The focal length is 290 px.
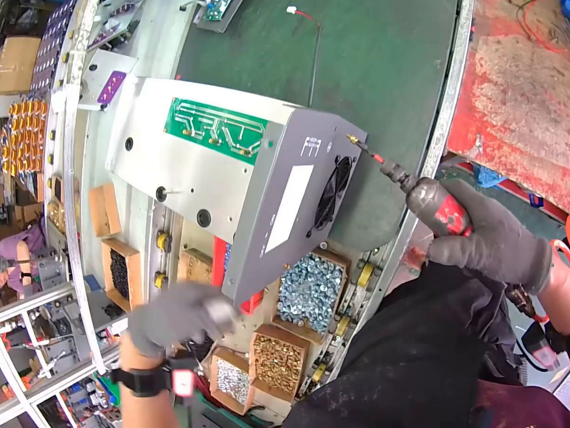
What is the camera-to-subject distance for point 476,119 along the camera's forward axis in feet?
1.261

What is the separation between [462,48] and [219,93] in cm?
40.9

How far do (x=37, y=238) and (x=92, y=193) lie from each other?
1034mm

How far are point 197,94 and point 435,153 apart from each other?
383mm

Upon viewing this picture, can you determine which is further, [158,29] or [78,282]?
[158,29]

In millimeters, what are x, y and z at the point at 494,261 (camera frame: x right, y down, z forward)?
(183, 37, 199)

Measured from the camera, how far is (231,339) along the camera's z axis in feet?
2.699

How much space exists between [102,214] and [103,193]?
8.6cm

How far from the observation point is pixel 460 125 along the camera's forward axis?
0.397 metres

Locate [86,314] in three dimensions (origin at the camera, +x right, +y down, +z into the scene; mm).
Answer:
(-566, 270, 635)

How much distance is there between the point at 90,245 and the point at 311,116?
121.0cm

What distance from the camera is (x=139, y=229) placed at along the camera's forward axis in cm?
81.9

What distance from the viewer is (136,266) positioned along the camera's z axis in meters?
0.829

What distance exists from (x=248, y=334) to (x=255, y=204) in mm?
684

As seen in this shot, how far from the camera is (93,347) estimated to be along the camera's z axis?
2.217 feet

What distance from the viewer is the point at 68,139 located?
455mm

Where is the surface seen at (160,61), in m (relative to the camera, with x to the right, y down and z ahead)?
(-0.350, -0.442, 0.683)

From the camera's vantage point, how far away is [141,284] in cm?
83.7

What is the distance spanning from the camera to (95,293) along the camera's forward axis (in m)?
0.934
